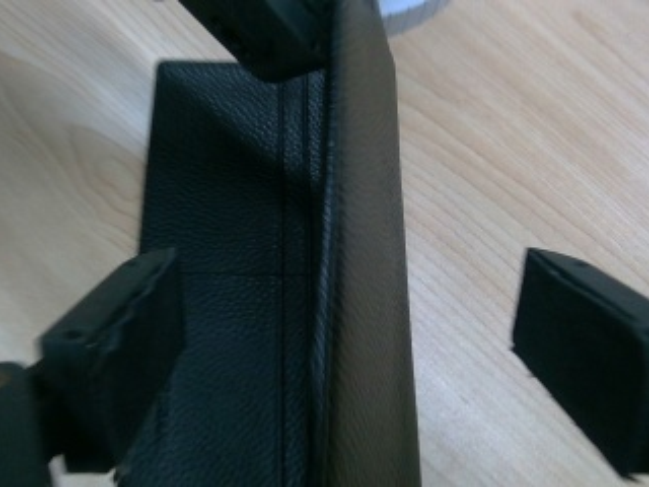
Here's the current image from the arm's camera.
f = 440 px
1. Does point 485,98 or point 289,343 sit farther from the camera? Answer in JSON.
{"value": "point 485,98"}
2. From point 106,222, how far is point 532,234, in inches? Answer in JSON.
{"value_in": 7.0}
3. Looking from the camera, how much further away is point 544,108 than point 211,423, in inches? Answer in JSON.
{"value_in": 2.2}
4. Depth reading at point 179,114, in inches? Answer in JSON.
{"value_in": 7.4}
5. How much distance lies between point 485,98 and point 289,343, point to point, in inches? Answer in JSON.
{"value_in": 5.7}
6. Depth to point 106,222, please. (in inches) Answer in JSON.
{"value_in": 6.9}
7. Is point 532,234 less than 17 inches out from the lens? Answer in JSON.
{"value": true}
